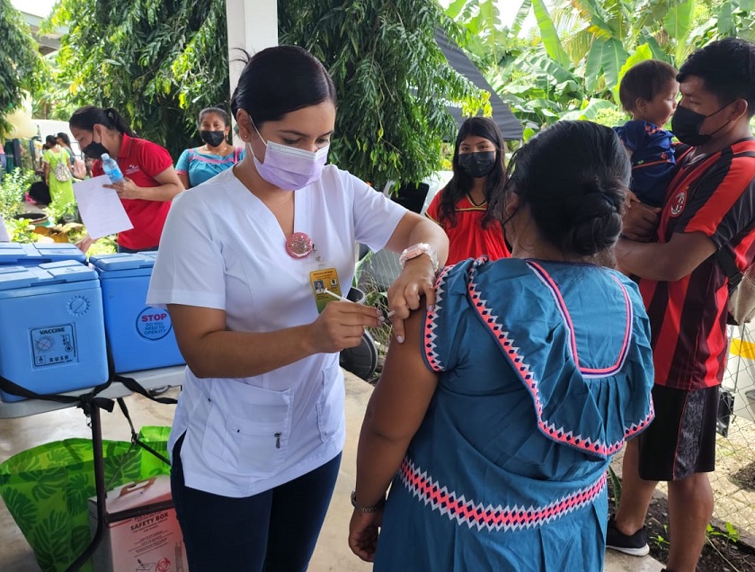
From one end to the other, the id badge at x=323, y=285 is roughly 0.3 feet.
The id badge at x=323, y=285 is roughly 0.2 feet across.
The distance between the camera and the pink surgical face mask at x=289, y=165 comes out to 5.1 feet.
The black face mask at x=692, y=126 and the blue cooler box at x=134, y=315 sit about 4.8 feet from each other.
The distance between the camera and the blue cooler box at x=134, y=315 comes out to 6.6 feet.
